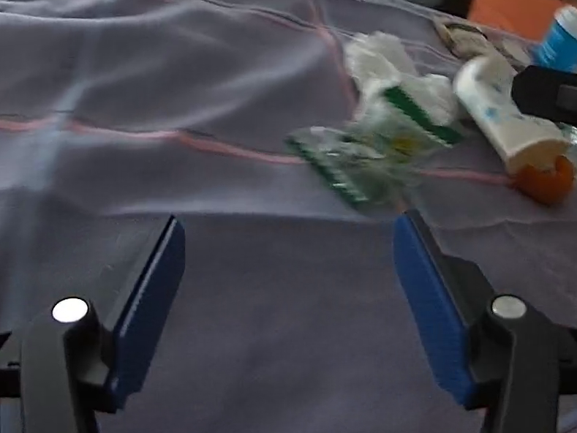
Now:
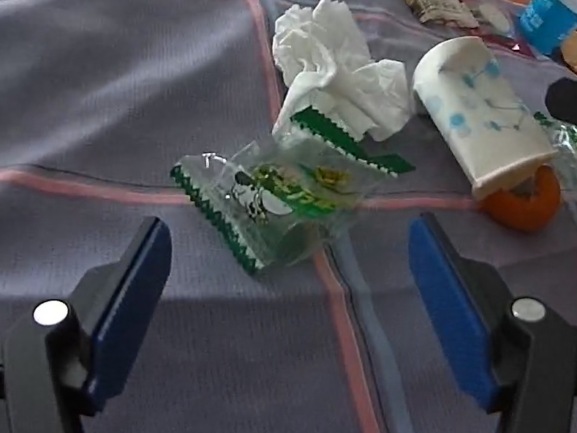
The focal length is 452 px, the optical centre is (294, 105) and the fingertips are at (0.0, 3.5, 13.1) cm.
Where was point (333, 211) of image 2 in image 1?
[405, 172]
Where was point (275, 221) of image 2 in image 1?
[373, 167]
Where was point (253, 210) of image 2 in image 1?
[357, 159]
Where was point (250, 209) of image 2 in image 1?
[354, 159]
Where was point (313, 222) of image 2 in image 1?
[392, 177]
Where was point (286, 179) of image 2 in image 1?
[372, 145]
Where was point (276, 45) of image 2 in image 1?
[348, 62]
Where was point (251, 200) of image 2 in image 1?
[355, 152]
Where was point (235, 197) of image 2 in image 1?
[341, 152]
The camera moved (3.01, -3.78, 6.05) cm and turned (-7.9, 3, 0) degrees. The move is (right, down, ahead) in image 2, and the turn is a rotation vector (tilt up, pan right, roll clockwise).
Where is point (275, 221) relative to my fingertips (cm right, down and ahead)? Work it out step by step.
Match in image 1: (373, 167)
Lens distortion: small
With the camera's turn undone = (373, 167) rotated by (7.9, -3, 0) degrees = (348, 104)
Parallax in y = 104 - 221 = -117 px
Pixels from centre = 104 - 105 = -1 px
Depth = (focal length * move down - pixels from centre * move ahead) / parallax = (452 * (-3.78) - (-1) * 6.05) / (-117) = (-1708.56 - (-6.05)) / (-117) = -1702.51 / (-117) = 14.6 cm
Right of the camera = (x - centre x) * depth / focal length = (275 - 294) * 14.6 / 452 = -0.6 cm
Down from the camera = (y - centre y) * depth / focal length = (221 - 105) * 14.6 / 452 = 3.7 cm
From the fingertips = (right, down, depth) - fingertips = (-0.6, 3.7, 14.6) - (0.0, 3.5, 13.1) = (-0.6, 0.2, 1.5) cm
Between the fingers? maybe
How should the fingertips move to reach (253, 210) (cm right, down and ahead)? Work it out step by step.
Match in image 1: (357, 159)
Lens distortion: small
With the camera's turn undone = (357, 159) rotated by (7.9, -3, 0) degrees = (333, 96)
Parallax in y = 96 - 210 = -114 px
Pixels from centre = 96 - 105 = -9 px
Depth = (focal length * move down - pixels from centre * move ahead) / parallax = (452 * (-3.78) - (-9) * 6.05) / (-114) = (-1708.56 - (-54.45)) / (-114) = -1654.11 / (-114) = 14.5 cm
Right of the camera = (x - centre x) * depth / focal length = (253 - 294) * 14.5 / 452 = -1.3 cm
Down from the camera = (y - centre y) * depth / focal length = (210 - 105) * 14.5 / 452 = 3.4 cm
From the fingertips = (right, down, depth) - fingertips = (-1.3, 3.4, 14.5) - (0.0, 3.5, 13.1) = (-1.3, -0.1, 1.4) cm
Between the fingers? no
